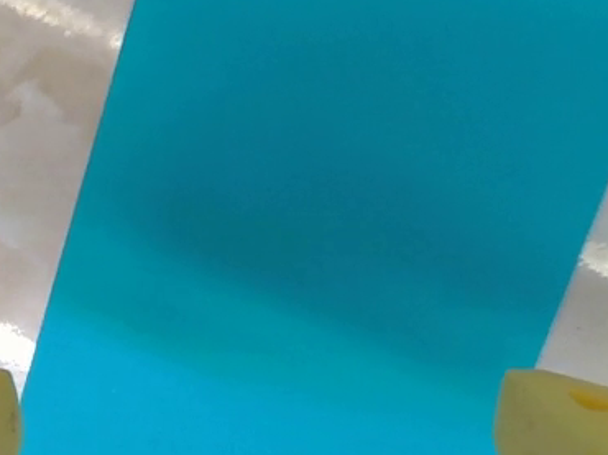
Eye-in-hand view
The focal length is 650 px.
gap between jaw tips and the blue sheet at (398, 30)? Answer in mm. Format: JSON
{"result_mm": 71}

